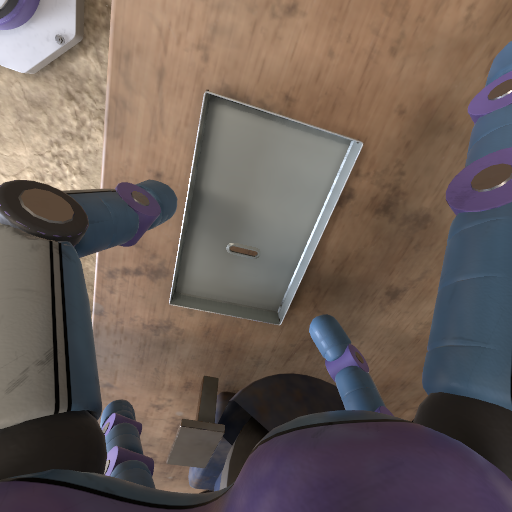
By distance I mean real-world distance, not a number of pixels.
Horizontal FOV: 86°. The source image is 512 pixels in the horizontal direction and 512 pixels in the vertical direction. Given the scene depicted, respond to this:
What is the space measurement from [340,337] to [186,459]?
16.2 centimetres

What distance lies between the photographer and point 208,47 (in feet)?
0.546

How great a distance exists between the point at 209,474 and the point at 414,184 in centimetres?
39.2

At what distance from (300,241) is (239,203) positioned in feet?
0.204

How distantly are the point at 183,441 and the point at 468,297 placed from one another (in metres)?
0.222

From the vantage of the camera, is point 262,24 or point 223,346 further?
point 223,346

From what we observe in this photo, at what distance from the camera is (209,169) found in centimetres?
20.3

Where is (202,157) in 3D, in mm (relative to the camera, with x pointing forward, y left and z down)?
(198, 39, -71)

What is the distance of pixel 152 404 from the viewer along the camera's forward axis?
0.353 metres

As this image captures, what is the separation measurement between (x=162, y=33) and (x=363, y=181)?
0.539 ft

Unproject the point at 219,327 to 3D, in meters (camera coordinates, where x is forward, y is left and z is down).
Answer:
(0.287, 0.038, 0.075)

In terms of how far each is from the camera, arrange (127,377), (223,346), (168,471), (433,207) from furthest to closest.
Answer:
(168,471)
(127,377)
(223,346)
(433,207)

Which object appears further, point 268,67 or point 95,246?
point 268,67

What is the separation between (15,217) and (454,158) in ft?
0.843

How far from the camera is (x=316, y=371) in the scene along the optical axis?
330 millimetres

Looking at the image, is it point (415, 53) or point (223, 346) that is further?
point (223, 346)

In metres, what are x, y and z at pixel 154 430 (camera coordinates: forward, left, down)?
(0.385, 0.142, 0.244)

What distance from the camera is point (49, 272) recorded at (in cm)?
6.3

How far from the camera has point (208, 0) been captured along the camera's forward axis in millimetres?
155

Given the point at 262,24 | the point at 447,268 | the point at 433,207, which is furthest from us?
the point at 433,207

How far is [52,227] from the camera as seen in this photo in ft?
0.237

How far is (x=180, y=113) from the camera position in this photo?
0.604 feet

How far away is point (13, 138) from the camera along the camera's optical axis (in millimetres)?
983
